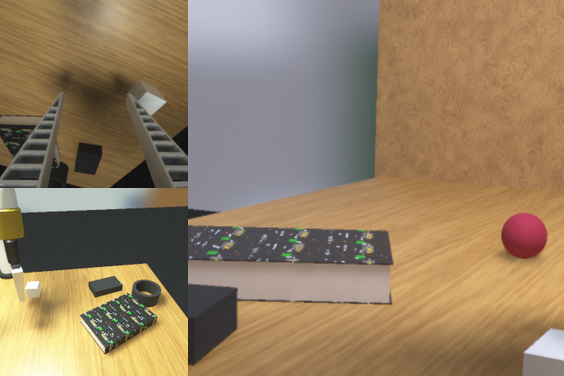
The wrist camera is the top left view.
<question>Does the book near x=19, y=133 appear closer to the camera than the cube near x=147, y=96 in this picture? Yes or no?</question>
<answer>No</answer>
<question>Tell me the depth offset from the spot at x=48, y=63 to the spot at x=185, y=101.</question>
<answer>4.6 centimeters</answer>
<question>Does the box near x=88, y=158 lie farther from the camera than the spot at x=57, y=181? Yes or no?</question>
<answer>No</answer>
<question>The spot at x=121, y=79 nearer to the lens than the spot at x=160, y=35? Yes or no?</question>
<answer>No</answer>
<question>What is the Euclidean distance between the cube near x=147, y=96 and the book near x=19, y=133?</question>
<answer>30.2 centimeters</answer>
<question>From the spot at x=185, y=101, how far is the box near x=88, y=158?</question>
<answer>27.6 centimeters</answer>
<question>Camera-to-spot at x=36, y=2 range?</question>
<answer>15.8 centimeters</answer>
